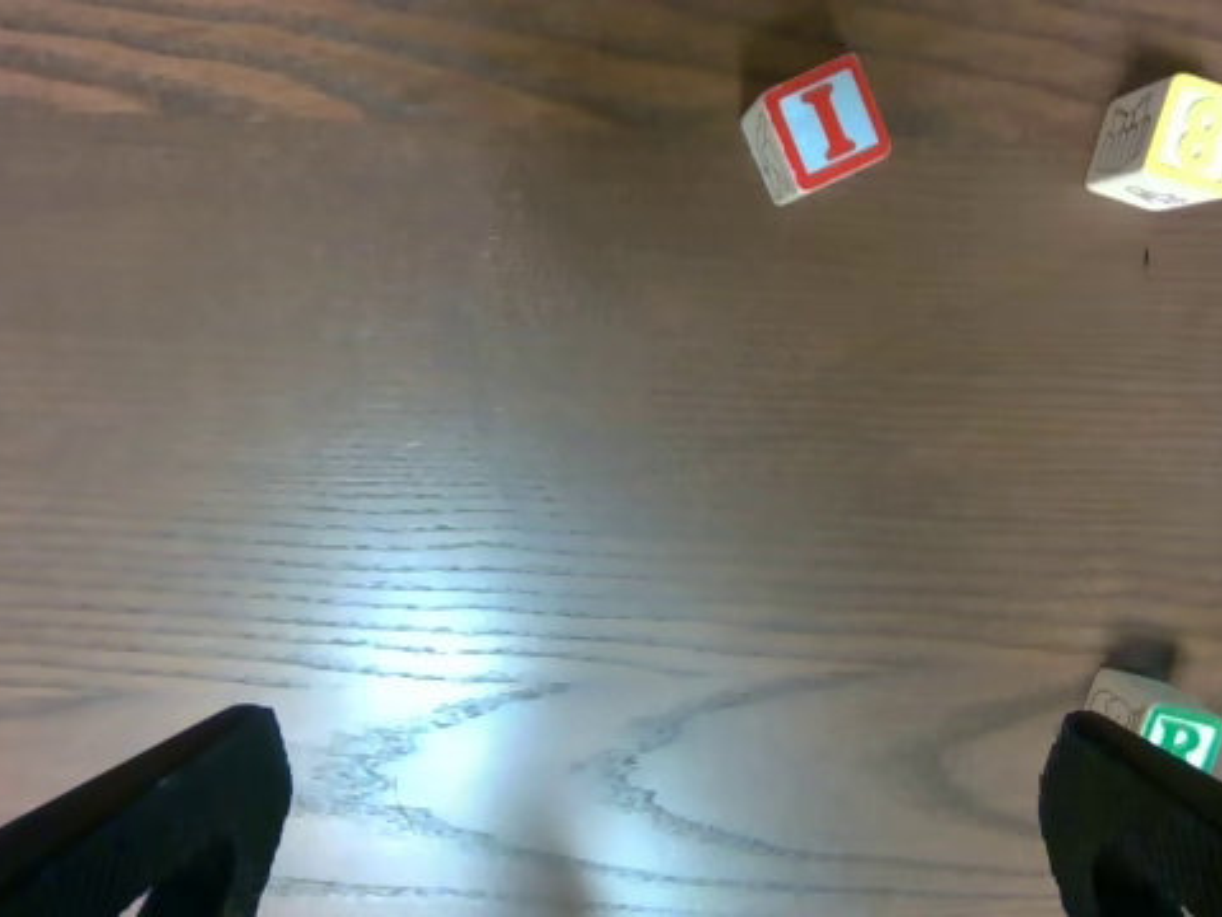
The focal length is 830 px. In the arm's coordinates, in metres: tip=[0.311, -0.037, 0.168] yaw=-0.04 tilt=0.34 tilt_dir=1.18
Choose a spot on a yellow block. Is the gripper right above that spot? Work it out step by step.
Yellow block: pixel (1177, 143)
Going straight down, the gripper lands at: (590, 487)
Error right in the picture ~ 0.172 m
Error up in the picture ~ 0.106 m
Picture right, in the arm's axes = (cos(yaw), sin(yaw)) = (cos(-0.04), sin(-0.04)) = (0.999, -0.040)
Picture up, in the arm's axes = (-sin(yaw), cos(yaw)) = (0.040, 0.999)
Move = error right * picture right + error up * picture up = 0.172 * (0.999, -0.040) + 0.106 * (0.040, 0.999) = (0.176, 0.099) m
Target = tip + move = (0.311, -0.037) + (0.176, 0.099) = (0.487, 0.062) m
Length of the move = sqrt(0.176**2 + 0.099**2) = 0.202 m
Lined up (within 0.02 m)? 0.202 >= 0.02, so no
